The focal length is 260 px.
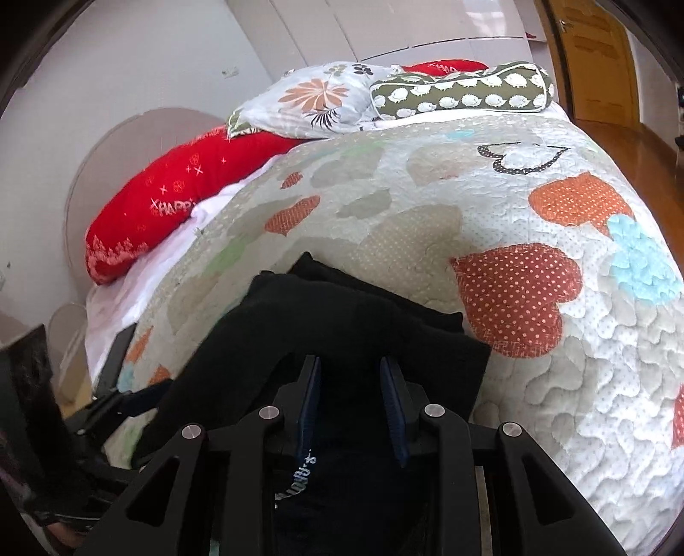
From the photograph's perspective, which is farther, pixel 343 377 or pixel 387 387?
pixel 343 377

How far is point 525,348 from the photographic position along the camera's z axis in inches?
4.84

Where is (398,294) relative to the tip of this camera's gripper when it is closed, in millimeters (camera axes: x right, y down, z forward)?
(34, -36, 52)

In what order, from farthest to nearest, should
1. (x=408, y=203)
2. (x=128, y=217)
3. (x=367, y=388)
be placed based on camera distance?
(x=128, y=217) → (x=408, y=203) → (x=367, y=388)

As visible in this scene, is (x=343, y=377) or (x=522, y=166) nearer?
(x=343, y=377)

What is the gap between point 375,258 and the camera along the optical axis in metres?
0.22

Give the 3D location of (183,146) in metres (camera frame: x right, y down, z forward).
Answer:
(-0.549, -0.495, 0.645)

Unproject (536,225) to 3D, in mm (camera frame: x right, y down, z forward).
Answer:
(146, -54, 162)

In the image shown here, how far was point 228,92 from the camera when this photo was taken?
4.868ft

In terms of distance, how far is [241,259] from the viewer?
33.0 cm

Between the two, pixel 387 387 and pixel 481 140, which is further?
pixel 481 140

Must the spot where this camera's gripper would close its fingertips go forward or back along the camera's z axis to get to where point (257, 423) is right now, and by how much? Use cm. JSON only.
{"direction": "back", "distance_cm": 5.9}

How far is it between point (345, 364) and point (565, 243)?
0.18 meters

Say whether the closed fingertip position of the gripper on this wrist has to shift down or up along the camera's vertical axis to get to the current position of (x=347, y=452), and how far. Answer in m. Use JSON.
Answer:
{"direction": "down", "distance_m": 0.037}

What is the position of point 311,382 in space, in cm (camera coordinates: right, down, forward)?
(-1.5, 3.4, 9.9)

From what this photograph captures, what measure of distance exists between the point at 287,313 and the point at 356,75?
792 mm

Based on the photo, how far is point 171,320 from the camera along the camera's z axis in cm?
31.6

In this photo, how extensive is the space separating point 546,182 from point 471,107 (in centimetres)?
35.3

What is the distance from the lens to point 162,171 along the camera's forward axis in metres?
0.60

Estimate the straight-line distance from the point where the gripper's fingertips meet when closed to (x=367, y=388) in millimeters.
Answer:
16

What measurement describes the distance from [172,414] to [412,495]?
0.529 feet

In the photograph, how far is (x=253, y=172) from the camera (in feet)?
2.27

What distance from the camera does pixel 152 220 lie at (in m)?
0.64

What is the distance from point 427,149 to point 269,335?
0.33 metres

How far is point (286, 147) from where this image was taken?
67.3 cm

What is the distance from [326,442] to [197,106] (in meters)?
2.16

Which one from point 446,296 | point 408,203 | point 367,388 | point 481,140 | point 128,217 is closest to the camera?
point 367,388
